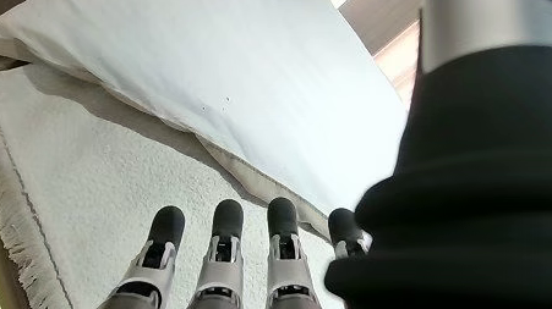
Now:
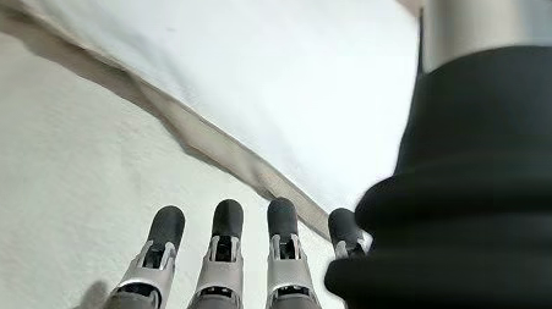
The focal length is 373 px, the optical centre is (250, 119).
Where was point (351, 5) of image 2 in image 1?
[332, 48]
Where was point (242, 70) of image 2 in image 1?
[278, 125]
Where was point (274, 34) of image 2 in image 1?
[289, 87]
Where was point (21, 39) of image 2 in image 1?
[86, 103]
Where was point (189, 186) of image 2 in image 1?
[253, 226]
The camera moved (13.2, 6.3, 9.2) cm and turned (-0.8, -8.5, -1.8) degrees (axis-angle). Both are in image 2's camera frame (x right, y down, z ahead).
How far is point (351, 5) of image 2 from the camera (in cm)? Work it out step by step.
Same point in image 1: (332, 48)
Lens distortion: small
Corrected for the turn = (332, 48) rotated by (0.8, 8.5, 1.8) degrees = (395, 43)
Disparity in x = 395 - 351 = 44 px
Pixels from centre = 395 - 250 = 145 px
Depth = (focal length · move right - pixels from centre · move ahead) / disparity = (373 · 13.2 - 145 · 9.2) / 44 = (4923.6 - 1334) / 44 = 3589.6 / 44 = 81.6 cm
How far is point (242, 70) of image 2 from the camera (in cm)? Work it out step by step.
Same point in image 1: (278, 125)
Lens distortion: small
Corrected for the turn = (278, 125) rotated by (0.8, 8.5, 1.8) degrees = (335, 122)
Disparity in x = 335 - 242 = 93 px
Pixels from centre = 335 - 250 = 85 px
Depth = (focal length · move right - pixels from centre · move ahead) / disparity = (373 · 13.2 - 85 · 9.2) / 93 = (4923.6 - 782) / 93 = 4141.6 / 93 = 44.5 cm
